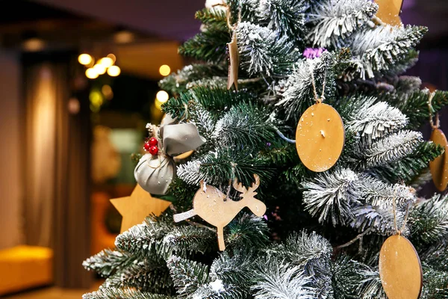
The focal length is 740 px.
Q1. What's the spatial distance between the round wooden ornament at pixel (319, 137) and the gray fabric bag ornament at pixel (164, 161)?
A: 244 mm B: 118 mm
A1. A: 244 mm

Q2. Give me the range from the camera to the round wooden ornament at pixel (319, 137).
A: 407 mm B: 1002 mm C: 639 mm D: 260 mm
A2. B: 1002 mm

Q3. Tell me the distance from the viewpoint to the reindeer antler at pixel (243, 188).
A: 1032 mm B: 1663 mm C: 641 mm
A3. A: 1032 mm

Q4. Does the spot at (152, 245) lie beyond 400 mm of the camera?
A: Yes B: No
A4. A: Yes

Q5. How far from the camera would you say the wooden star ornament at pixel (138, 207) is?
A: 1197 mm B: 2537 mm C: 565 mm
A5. A: 1197 mm

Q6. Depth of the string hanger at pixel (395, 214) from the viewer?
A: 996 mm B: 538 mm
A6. A: 996 mm

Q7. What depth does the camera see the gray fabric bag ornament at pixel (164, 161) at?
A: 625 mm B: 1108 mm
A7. B: 1108 mm

